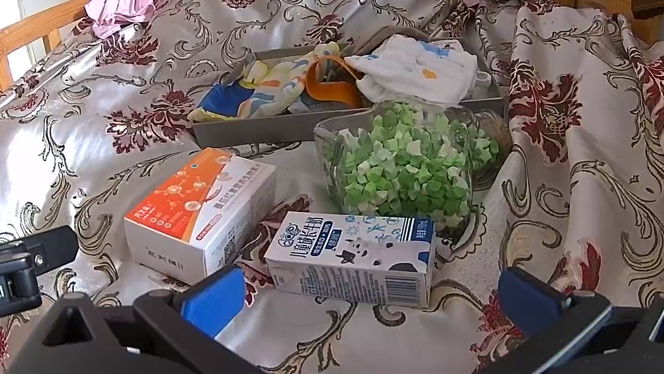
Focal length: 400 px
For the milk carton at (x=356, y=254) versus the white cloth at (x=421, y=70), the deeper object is the white cloth.
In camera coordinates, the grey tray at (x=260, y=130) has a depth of 41.8 centimeters.
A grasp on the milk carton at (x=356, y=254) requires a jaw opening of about 6.3 centimeters.
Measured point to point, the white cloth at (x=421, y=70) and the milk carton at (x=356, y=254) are 22.1 centimeters apart.
